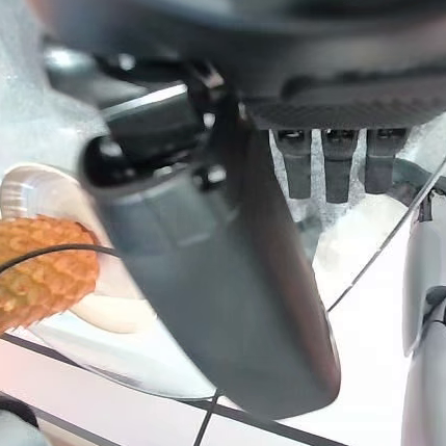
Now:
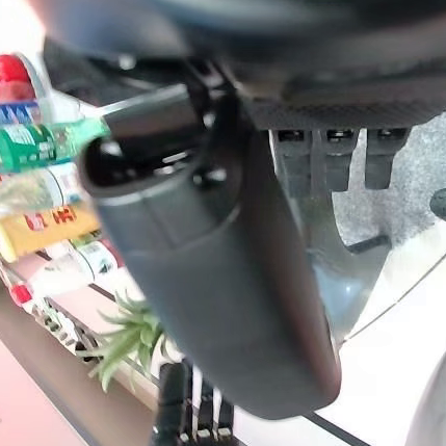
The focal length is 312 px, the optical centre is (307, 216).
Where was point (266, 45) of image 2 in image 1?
on the gripper
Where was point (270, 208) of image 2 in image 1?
on the gripper
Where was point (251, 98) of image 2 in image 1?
on the gripper
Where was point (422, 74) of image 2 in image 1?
on the gripper
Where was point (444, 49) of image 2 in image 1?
on the gripper
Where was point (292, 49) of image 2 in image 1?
on the gripper
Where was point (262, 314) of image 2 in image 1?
on the gripper
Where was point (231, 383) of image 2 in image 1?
on the gripper
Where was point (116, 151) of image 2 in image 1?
on the gripper
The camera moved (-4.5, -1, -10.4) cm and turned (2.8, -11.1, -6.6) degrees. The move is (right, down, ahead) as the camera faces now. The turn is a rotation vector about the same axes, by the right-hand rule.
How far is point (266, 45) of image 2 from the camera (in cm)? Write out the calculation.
Same point in image 1: it moves with the camera, so can't triangulate
Estimated depth ~ 4.9 cm
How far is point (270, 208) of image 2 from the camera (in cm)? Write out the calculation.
Same point in image 1: it moves with the camera, so can't triangulate
Estimated depth ~ 6.4 cm
